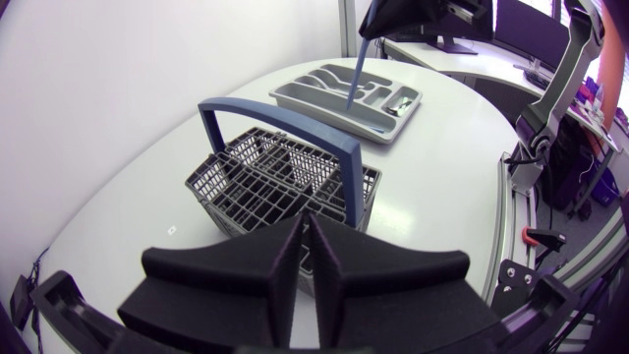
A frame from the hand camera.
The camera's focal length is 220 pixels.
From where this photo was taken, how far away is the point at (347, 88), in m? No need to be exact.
0.66
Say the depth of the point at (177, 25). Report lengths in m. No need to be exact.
0.52
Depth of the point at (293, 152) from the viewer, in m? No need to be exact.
0.30
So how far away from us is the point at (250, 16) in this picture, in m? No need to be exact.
0.72
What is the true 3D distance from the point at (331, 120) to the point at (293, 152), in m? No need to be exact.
0.24
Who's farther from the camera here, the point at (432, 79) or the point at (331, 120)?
point at (432, 79)
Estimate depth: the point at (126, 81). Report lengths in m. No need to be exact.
0.46
